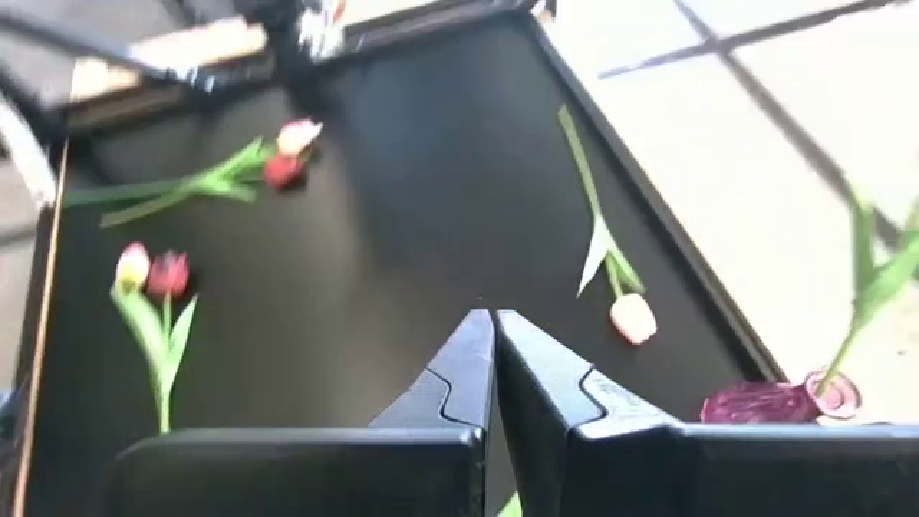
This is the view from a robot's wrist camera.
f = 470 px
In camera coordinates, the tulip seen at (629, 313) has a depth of 46.7 centimetres.
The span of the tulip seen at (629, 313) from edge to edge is 4.7 centimetres.
